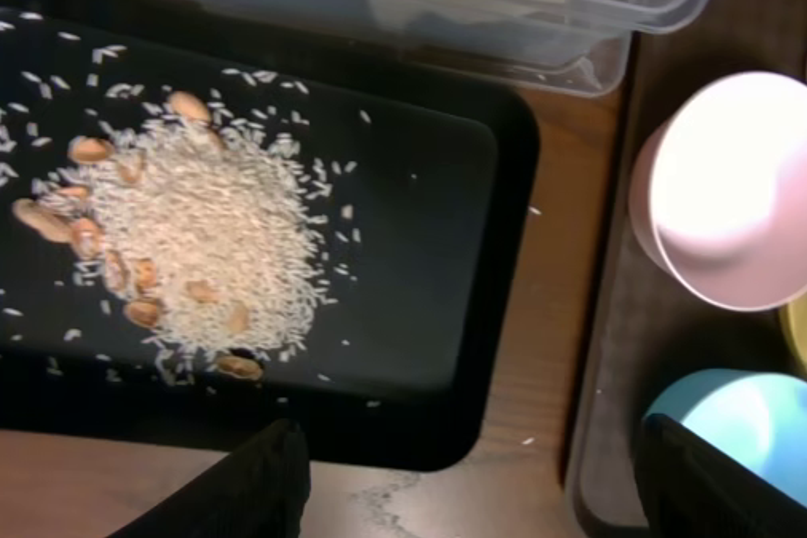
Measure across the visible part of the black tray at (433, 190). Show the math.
Physical size ≈ 20.6 cm
Opposite edges: (207, 446), (251, 22)
Size in pixels = √((251 − 207)² + (446 − 22)²) = 426 px
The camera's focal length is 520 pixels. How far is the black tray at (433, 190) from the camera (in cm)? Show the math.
Depth = focal length × physical size / size in pixels = 520 × 20.6 / 426 = 25.1 cm
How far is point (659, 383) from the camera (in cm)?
31.2
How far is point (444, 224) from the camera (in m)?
0.279
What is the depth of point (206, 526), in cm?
6.7
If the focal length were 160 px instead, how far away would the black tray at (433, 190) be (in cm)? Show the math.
Depth = focal length × physical size / size in pixels = 160 × 20.6 / 426 = 7.7 cm
